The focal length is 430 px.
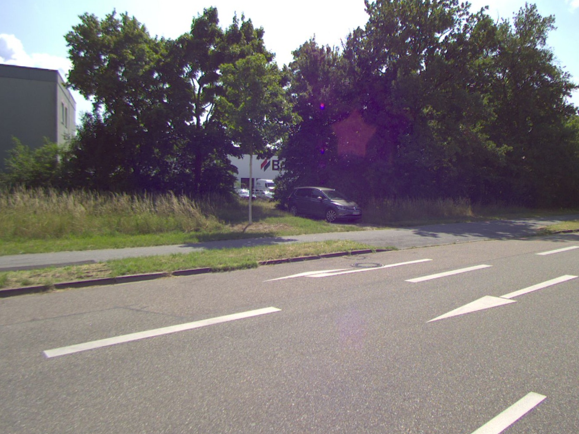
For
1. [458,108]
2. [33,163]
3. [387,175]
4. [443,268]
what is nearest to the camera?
[443,268]

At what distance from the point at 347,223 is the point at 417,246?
6419 millimetres

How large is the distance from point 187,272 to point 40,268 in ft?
8.64

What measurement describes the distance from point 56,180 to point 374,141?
18480 mm

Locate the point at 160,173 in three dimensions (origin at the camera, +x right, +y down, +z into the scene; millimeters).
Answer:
(-8378, -2750, 28741)

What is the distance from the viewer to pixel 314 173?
2642cm

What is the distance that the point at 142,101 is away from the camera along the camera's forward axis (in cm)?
2837

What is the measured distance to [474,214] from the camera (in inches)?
1031

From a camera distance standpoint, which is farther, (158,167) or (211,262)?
(158,167)

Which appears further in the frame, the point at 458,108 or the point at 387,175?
the point at 458,108

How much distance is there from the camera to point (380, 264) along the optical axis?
388 inches

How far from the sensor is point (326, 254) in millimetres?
11268

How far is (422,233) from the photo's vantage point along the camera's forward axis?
54.6ft

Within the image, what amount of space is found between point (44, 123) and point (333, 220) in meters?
23.0

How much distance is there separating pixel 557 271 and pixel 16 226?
13.4 meters

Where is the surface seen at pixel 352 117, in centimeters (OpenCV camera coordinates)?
(432, -653, 2881)

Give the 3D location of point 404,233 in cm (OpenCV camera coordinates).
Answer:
(445, 62, 1631)

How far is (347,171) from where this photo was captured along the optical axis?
1064 inches

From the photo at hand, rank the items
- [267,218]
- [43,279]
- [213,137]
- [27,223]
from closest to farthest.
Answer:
[43,279]
[27,223]
[267,218]
[213,137]

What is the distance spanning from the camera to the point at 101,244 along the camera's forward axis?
11710mm

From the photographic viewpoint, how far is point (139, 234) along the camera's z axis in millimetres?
13777

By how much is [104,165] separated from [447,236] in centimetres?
2023

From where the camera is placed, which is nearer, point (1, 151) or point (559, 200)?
point (1, 151)
